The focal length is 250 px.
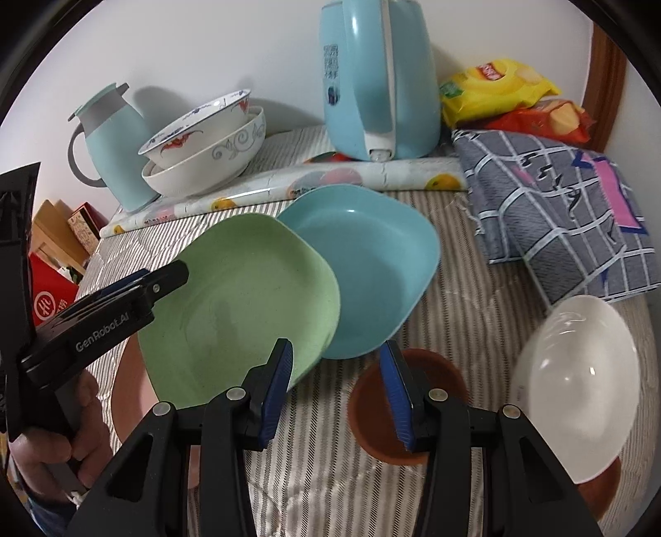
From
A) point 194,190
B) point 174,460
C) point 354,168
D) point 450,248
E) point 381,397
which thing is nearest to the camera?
point 174,460

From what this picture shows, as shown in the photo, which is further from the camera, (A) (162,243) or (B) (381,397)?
(A) (162,243)

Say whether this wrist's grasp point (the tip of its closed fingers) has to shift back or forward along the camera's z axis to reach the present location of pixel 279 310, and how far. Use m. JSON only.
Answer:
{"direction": "forward", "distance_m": 0.039}

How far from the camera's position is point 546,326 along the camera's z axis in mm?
107

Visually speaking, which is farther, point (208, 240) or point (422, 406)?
point (208, 240)

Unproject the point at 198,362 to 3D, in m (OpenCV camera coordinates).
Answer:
(-0.100, 0.059, 0.159)

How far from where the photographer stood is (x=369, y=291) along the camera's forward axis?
0.199 m

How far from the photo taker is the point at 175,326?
0.168 metres

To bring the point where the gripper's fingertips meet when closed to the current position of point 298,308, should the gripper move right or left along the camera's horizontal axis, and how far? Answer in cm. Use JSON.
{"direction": "left", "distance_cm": 2.6}

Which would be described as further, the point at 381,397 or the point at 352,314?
the point at 352,314

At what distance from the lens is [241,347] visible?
0.543 ft

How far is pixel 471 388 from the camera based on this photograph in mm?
151

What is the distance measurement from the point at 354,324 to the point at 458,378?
0.086m

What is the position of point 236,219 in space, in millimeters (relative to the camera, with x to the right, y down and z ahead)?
(-78, -49, 182)

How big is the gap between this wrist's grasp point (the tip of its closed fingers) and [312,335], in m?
0.025

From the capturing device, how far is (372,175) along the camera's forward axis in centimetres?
23.4

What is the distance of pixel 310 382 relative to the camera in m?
0.175

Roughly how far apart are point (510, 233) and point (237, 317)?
221mm

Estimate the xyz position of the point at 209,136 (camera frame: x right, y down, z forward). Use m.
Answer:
(-0.147, -0.169, 0.233)

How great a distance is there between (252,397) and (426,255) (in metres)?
0.159

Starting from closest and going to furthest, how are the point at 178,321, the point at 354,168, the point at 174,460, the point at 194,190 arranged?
the point at 174,460
the point at 178,321
the point at 354,168
the point at 194,190

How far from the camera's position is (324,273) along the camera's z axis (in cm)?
14.7

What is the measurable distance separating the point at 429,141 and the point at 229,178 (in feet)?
0.811

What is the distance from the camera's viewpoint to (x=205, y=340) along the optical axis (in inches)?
6.67

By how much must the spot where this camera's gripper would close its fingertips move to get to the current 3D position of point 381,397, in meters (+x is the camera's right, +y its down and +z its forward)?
(0.027, 0.036, 0.018)

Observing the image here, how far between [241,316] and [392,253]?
13.0cm

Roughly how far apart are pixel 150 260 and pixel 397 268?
0.310 metres
